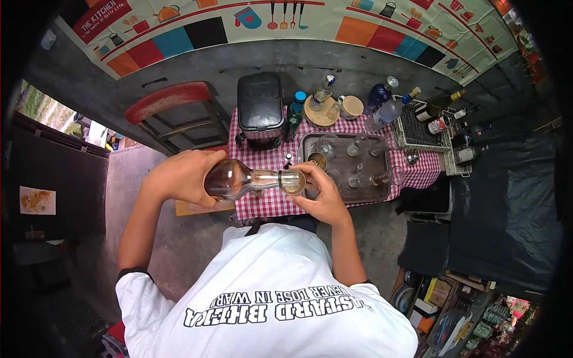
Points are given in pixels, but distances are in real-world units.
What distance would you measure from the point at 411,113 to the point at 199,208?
4.091 ft

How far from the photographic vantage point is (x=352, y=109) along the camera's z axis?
0.698m

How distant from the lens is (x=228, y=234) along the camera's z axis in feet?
1.783

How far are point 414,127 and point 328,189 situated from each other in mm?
790

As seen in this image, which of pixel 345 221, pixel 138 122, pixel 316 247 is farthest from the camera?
pixel 138 122

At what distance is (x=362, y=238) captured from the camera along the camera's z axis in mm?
1408

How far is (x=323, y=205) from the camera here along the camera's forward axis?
31.9cm

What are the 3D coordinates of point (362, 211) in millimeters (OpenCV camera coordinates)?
(602, 252, 1371)

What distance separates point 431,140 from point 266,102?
884 mm

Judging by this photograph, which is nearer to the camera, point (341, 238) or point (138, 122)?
point (341, 238)

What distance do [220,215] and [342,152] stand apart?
968 mm

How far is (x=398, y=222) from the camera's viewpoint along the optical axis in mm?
1419

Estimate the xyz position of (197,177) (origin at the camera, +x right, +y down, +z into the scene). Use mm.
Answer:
(-140, -4, 264)

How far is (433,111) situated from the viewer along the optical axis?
647 millimetres

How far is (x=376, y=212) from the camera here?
1.413 metres

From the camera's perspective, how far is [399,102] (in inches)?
21.30

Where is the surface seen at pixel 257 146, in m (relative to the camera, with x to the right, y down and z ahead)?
(-0.119, -0.133, 0.715)

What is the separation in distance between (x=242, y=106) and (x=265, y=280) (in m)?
0.446

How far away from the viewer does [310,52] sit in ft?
1.538

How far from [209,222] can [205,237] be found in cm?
15.0

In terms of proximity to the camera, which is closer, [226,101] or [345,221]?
[345,221]

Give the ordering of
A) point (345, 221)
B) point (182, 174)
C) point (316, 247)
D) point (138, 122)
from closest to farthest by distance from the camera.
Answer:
point (182, 174), point (345, 221), point (316, 247), point (138, 122)

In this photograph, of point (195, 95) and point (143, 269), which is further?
point (195, 95)
